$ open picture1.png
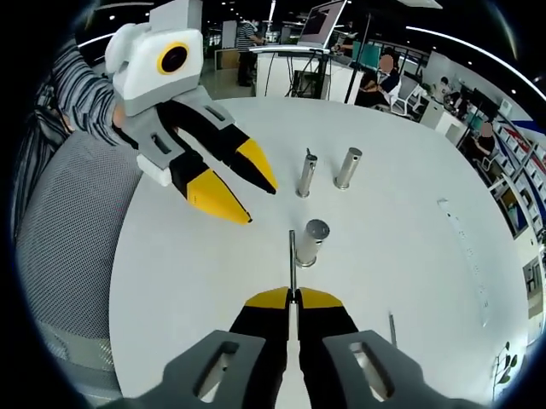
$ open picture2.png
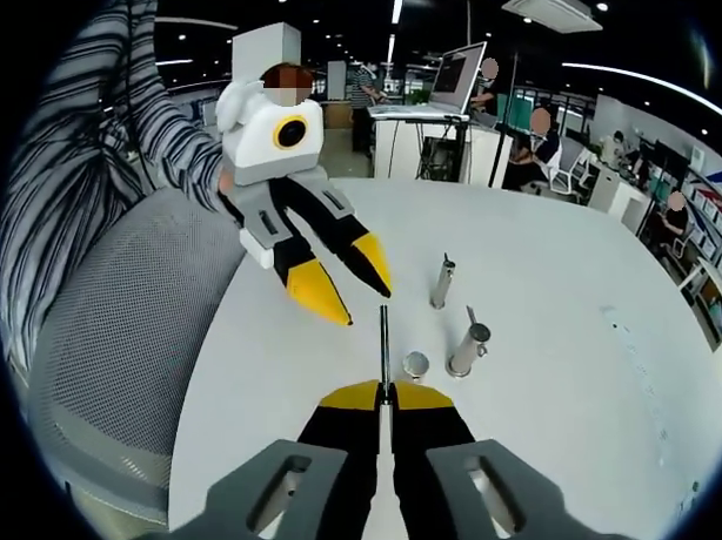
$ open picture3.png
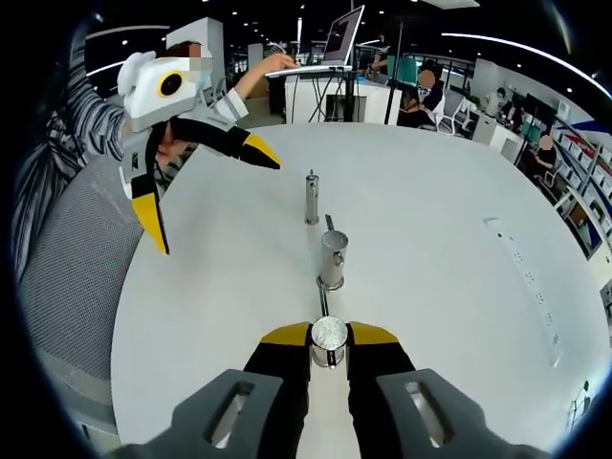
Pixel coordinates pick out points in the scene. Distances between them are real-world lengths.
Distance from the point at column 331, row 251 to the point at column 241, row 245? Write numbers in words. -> One hundred twenty-seven millimetres
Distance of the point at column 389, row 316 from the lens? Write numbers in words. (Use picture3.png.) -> One hundred seventy-one millimetres
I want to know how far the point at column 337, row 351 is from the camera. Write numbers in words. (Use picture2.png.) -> Two hundred thirty-nine millimetres
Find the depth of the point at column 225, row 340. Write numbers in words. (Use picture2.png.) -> Two hundred forty-two millimetres
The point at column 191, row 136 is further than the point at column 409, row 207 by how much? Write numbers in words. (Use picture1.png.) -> Sixty-two millimetres
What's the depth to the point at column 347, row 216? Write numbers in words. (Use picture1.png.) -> Two hundred thirty-two millimetres
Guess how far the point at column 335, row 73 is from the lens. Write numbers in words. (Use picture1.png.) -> One thousand four hundred eighty-six millimetres
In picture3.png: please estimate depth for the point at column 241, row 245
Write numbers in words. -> Two hundred twenty-four millimetres
